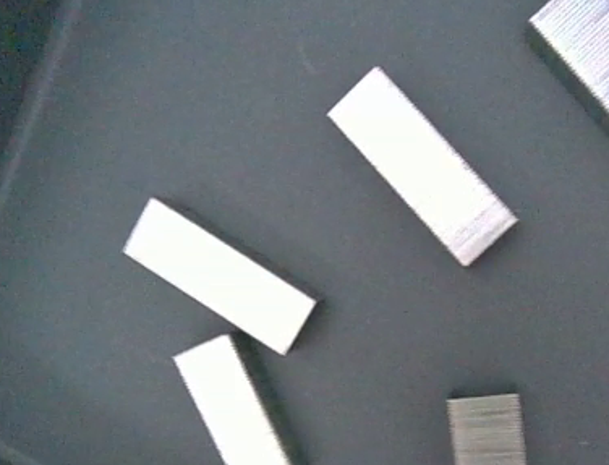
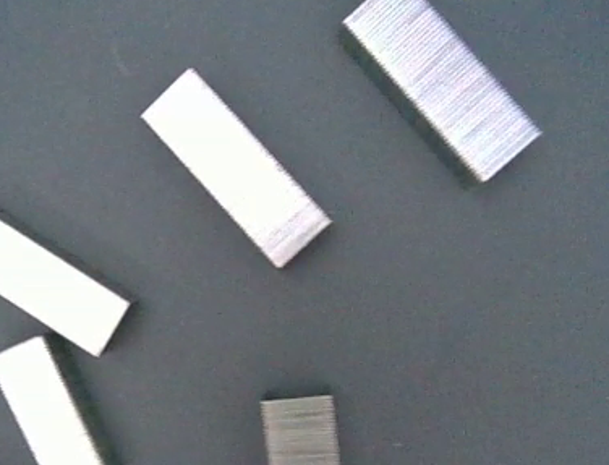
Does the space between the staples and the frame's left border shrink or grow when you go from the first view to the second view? Shrink.
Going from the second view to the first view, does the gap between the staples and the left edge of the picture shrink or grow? Grow.
